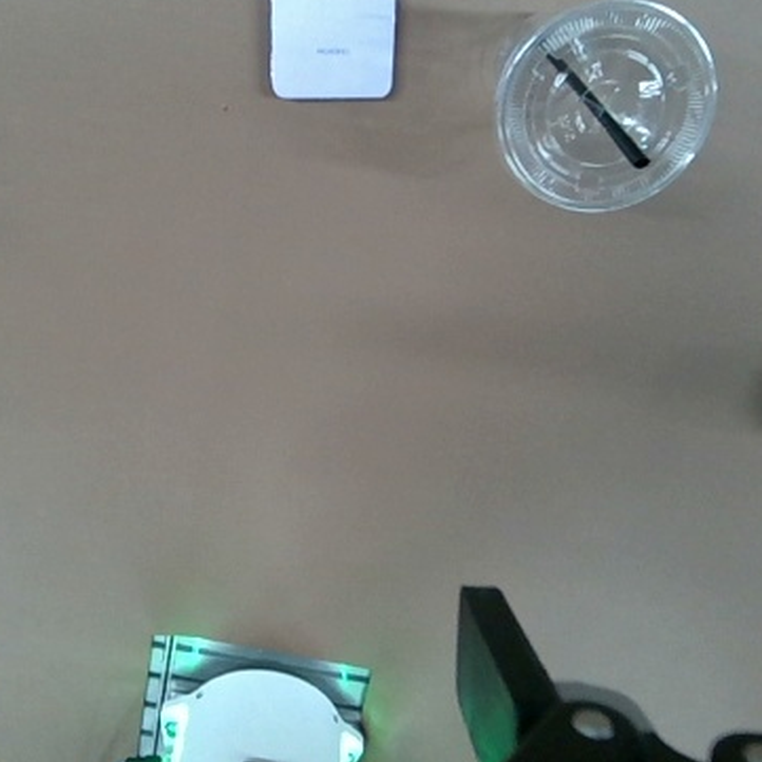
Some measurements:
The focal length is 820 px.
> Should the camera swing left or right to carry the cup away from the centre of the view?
left
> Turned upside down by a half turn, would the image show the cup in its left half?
yes
